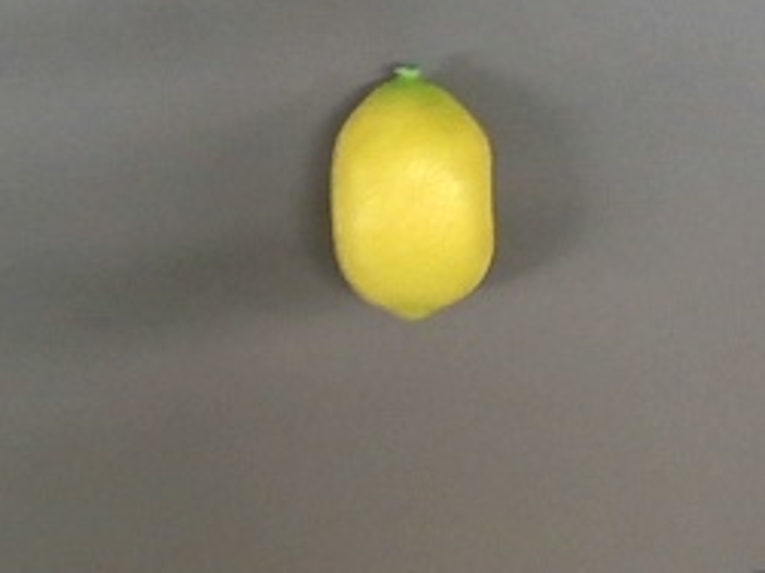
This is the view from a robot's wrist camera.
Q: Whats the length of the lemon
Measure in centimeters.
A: 9.2 cm
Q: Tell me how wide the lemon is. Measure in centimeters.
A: 5.6 cm
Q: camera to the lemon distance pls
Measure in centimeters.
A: 40.8 cm
